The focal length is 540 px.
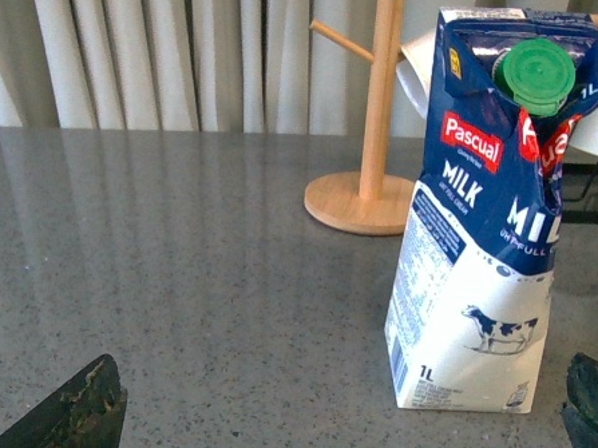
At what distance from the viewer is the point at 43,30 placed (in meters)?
0.67

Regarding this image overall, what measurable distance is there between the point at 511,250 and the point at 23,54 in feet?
2.30

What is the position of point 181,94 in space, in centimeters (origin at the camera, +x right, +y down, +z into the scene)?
(-15.6, -17.1, 71.1)

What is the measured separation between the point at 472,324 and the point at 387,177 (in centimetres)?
34.0

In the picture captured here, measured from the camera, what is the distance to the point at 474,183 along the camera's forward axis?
24.9 cm

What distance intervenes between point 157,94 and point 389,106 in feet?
1.21

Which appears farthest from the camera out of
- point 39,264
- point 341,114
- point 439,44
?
point 341,114

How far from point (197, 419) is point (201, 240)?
0.21 m

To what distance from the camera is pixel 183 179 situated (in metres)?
0.59

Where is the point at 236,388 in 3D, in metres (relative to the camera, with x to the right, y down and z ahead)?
(-0.036, 0.095, 0.303)

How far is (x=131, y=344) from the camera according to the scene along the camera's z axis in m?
0.34

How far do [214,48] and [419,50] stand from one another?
1.038 ft

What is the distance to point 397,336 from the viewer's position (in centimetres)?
31.7

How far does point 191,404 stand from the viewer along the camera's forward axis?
29.0 centimetres

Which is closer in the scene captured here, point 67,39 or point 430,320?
point 430,320

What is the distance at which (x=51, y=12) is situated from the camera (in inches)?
25.91

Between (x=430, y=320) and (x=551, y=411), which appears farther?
(x=551, y=411)

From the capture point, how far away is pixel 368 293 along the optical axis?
0.40m

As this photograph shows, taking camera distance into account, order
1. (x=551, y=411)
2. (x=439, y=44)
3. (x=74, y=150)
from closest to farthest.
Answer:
(x=439, y=44)
(x=551, y=411)
(x=74, y=150)

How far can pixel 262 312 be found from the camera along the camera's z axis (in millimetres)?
373

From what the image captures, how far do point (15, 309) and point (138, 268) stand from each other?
0.09 m

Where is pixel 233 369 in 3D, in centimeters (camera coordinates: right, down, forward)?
(-4.0, 8.8, 31.7)
